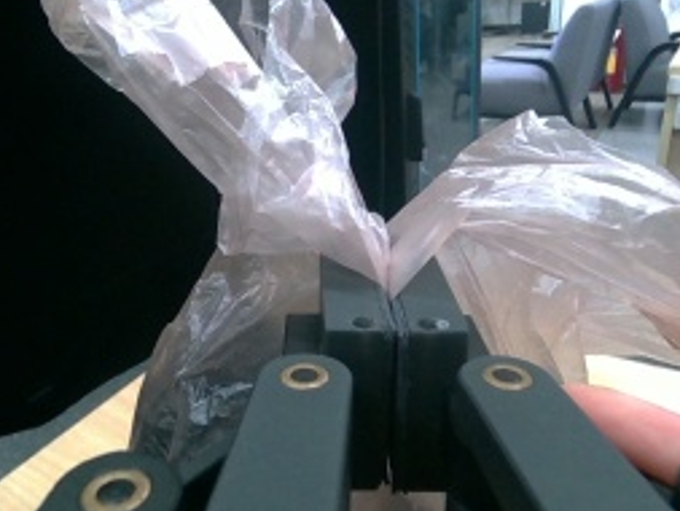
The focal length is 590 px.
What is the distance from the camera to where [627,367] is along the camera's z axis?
55.9 cm

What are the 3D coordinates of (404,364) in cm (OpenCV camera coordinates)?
(0.9, 1.5, 8.0)

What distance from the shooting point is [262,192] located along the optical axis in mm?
99

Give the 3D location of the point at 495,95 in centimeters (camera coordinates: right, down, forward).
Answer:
(82.9, -85.4, 312.5)

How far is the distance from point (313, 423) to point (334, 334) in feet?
0.061

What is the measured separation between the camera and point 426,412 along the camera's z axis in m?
0.082

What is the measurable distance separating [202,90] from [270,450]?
0.062 m

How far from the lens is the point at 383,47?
1421 millimetres

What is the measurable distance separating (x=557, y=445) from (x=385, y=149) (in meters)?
1.507

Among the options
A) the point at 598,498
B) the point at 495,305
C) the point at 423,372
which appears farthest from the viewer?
the point at 495,305

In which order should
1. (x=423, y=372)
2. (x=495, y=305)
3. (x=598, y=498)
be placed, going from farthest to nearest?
(x=495, y=305) > (x=423, y=372) > (x=598, y=498)

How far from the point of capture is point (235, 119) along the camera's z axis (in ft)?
0.317

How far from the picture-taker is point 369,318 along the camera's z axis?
3.27 inches

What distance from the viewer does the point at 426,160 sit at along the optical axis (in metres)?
1.827

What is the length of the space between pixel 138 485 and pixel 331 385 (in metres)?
0.024

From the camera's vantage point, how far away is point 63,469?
491 mm

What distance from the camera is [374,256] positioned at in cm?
9.8

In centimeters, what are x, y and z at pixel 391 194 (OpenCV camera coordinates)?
(13.7, -16.4, 159.0)

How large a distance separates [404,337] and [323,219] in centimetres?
2.7

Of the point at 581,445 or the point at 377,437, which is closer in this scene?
the point at 581,445

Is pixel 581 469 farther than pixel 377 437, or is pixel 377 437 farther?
pixel 377 437

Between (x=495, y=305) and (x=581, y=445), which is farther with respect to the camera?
(x=495, y=305)

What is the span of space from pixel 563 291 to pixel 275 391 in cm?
7.3
